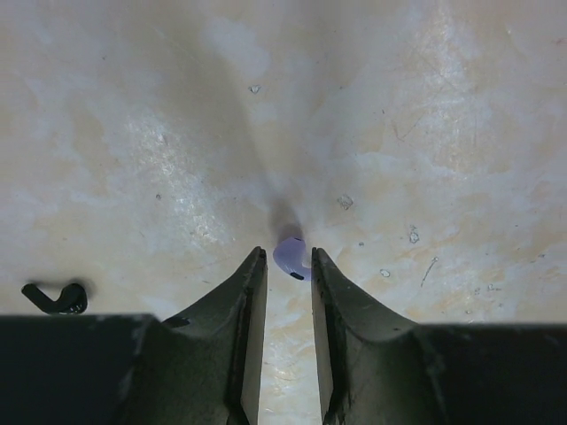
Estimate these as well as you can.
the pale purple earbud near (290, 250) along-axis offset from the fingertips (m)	0.010
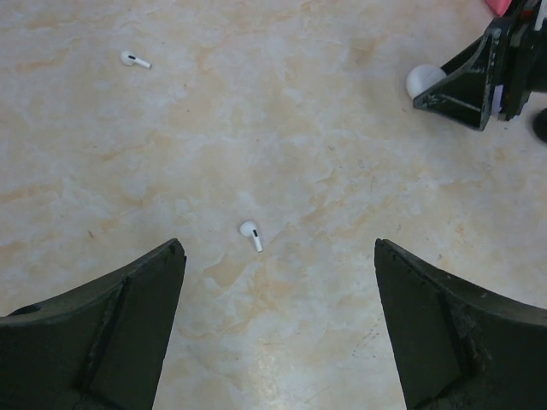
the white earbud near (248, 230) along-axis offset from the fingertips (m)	0.116
